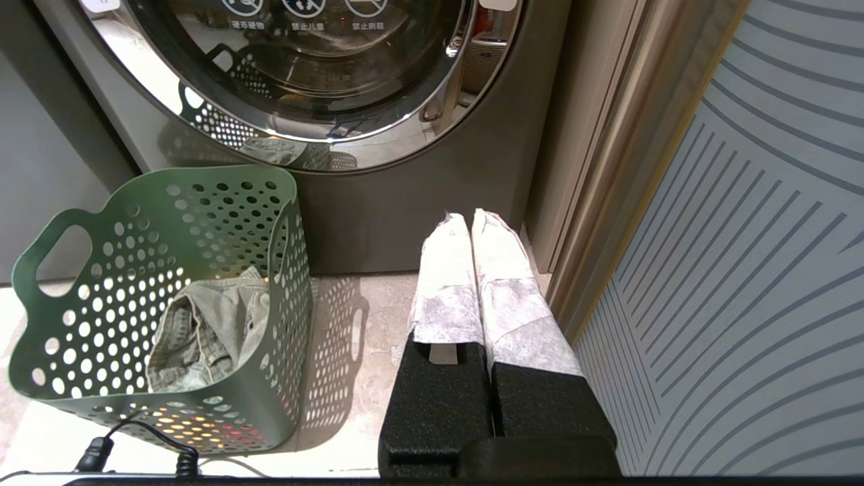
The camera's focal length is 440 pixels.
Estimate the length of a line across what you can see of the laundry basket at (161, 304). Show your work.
Physical size ≈ 37.2 cm
Edge pixels: (157, 427), (166, 169)
Apparent size = √((166 − 157)² + (427 − 169)²) = 258 px
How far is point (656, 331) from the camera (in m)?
0.381
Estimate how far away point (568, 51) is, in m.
0.620
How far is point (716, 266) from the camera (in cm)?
30.6
